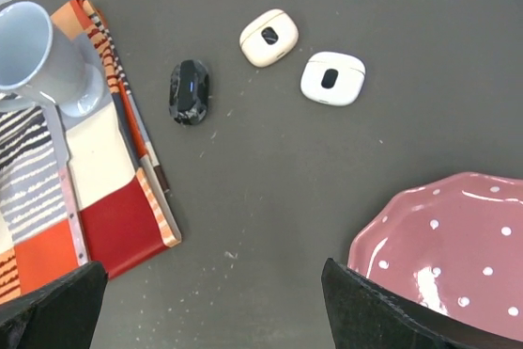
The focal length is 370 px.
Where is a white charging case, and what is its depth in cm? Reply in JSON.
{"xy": [269, 37], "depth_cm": 34.6}
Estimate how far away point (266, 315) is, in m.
0.34
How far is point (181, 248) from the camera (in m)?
0.37
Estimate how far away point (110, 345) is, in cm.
37.7
